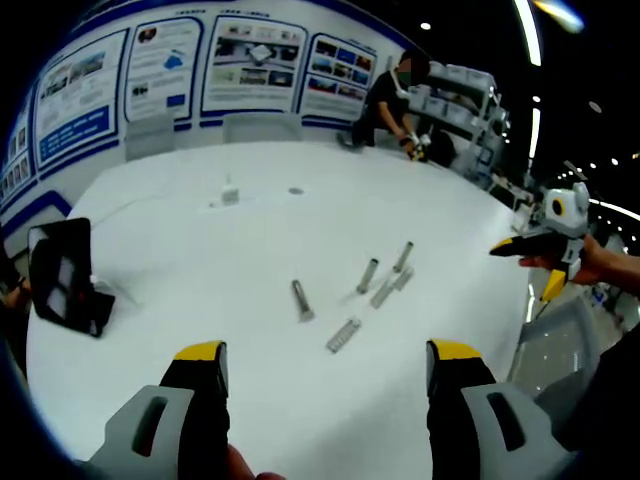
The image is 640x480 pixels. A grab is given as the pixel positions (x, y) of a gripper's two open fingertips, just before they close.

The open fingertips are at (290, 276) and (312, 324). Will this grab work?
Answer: Yes

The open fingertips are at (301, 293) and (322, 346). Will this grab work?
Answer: No

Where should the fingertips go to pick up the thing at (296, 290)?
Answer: [[287, 301], [312, 296]]

